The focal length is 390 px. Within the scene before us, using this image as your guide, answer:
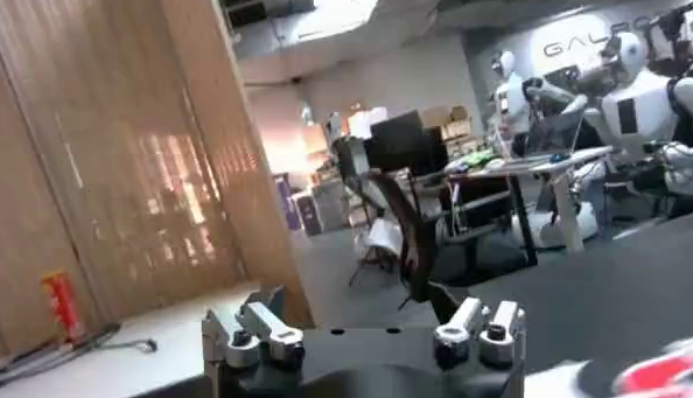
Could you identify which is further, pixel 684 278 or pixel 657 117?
pixel 657 117

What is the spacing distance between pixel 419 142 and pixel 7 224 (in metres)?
2.030

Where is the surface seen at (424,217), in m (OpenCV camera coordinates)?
(0.345, 0.083, 1.723)

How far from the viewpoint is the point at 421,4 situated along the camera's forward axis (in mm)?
5733

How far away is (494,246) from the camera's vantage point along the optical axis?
1.728 meters

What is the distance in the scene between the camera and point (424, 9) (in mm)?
5754

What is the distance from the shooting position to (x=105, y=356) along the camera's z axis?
90.6 centimetres

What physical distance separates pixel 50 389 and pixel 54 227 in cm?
65.8

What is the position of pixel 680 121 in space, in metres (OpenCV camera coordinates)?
(1.503, -0.346, 1.752)

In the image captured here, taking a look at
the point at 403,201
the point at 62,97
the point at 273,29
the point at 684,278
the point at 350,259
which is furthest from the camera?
the point at 273,29

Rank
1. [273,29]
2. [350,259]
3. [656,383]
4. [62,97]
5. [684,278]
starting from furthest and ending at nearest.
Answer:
[273,29] → [350,259] → [62,97] → [684,278] → [656,383]

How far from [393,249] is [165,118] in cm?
241.5

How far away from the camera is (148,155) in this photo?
129.5 centimetres

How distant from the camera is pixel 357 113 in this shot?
5.848 m

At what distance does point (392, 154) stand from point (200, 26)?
1.572 metres

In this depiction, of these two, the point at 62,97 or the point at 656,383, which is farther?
the point at 62,97

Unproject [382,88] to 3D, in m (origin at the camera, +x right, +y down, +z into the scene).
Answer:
(0.539, -1.682, 5.865)

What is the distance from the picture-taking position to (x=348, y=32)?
5.772 m

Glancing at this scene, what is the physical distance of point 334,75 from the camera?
586.7cm

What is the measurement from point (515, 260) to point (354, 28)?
5.007 m

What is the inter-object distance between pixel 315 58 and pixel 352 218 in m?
2.476

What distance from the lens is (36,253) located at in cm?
126.9

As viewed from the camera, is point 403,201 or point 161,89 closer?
point 161,89
